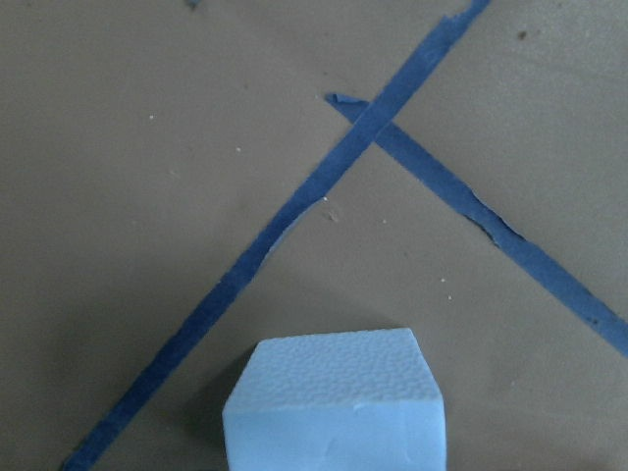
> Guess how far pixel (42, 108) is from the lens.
6.8 inches
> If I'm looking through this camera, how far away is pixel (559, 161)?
6.4 inches
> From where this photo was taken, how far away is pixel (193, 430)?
7.3 inches
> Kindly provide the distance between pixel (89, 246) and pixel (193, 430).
3.4 inches
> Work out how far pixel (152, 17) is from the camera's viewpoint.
6.6 inches
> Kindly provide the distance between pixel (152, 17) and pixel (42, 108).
2.2 inches
